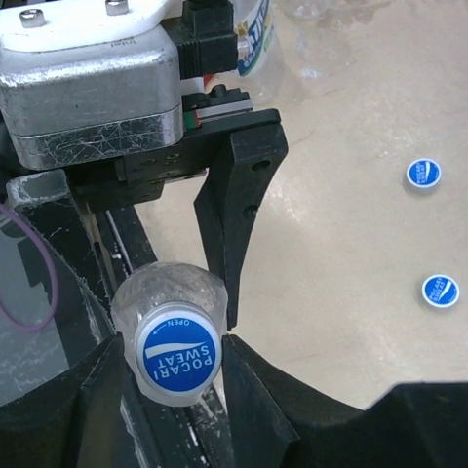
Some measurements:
Suppose two copies of the blue-and-white bottle cap near (440,288) slid sideways at the same speed in opposite directions. Which way, left or right, is the one that exits the photo first going? Right
If every pixel's y is replaced by the image height minus y, which side of the labelled bottle near (170,336) does the blue-and-white bottle cap near (440,288) land on, right or left? Right
Cutting a taut straight cable from the camera to each object, which object, the blue-and-white bottle cap near (440,288) or the labelled bottle near (170,336), gets the shorter cable? The labelled bottle
